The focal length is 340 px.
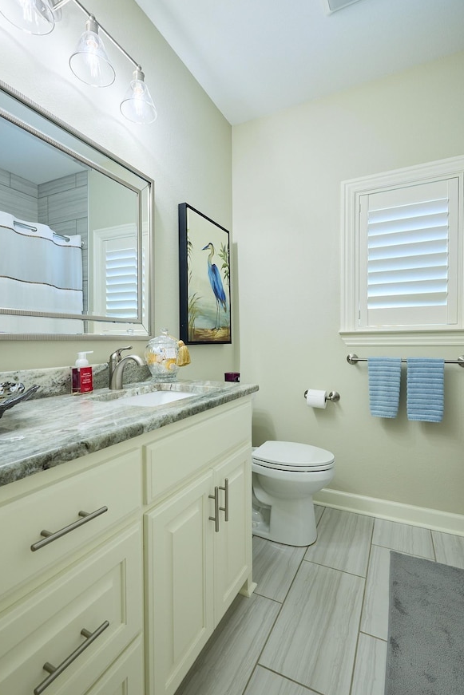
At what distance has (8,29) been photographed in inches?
41.9

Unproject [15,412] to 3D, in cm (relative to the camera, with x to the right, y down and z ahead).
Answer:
(-58, 18, 93)

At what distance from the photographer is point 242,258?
2.47 meters

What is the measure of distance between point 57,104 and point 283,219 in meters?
1.46

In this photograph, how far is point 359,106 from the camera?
2.09m

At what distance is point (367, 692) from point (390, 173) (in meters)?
2.34

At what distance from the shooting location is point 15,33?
1.09 metres

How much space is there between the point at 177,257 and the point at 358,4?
1.44 m

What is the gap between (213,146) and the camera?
224 centimetres

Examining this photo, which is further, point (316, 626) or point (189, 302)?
point (189, 302)

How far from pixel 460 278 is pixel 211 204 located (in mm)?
1518

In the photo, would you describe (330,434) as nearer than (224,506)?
No

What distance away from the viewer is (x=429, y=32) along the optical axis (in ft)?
5.71

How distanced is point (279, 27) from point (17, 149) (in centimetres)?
148

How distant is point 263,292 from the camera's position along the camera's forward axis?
2.40 metres

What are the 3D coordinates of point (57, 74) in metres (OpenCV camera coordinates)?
(-0.61, -0.96, 1.21)

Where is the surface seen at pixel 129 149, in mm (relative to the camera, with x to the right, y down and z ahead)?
(-455, -881, 1539)

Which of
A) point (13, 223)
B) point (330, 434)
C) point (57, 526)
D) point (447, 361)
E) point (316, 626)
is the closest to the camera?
point (57, 526)

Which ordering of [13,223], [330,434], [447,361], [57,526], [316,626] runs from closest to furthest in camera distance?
1. [57,526]
2. [13,223]
3. [316,626]
4. [447,361]
5. [330,434]

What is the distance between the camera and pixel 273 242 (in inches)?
92.8

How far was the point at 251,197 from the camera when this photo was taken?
243 centimetres

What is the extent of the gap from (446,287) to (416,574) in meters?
1.45

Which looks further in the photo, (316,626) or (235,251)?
(235,251)
